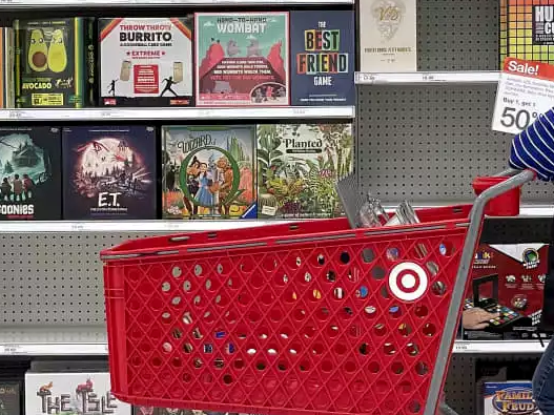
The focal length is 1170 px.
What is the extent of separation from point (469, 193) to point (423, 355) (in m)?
1.69

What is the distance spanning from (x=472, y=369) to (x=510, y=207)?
1668 millimetres

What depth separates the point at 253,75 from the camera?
3679 mm

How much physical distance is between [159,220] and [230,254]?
1.13 m

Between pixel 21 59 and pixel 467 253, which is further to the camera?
pixel 21 59

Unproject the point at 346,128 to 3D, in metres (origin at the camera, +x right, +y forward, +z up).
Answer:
(0.22, 3.68, 0.25)

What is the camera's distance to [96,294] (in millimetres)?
4235

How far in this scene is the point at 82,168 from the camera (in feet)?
12.3

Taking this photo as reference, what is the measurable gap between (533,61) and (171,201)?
1.21 metres

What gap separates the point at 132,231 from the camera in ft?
12.1

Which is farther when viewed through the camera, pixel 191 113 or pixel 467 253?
pixel 191 113

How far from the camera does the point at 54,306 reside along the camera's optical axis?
4244 millimetres

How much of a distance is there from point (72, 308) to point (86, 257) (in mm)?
188

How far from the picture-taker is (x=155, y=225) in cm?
369

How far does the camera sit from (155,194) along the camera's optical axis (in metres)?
3.74

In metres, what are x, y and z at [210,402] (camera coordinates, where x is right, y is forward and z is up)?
(-0.15, 2.72, -0.45)

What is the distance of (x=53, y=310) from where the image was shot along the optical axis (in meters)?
4.24

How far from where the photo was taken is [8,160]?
376 cm

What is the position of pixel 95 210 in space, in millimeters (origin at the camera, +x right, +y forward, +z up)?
(-573, 3750, -10)

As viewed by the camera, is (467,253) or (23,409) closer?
(467,253)

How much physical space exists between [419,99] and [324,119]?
46 centimetres
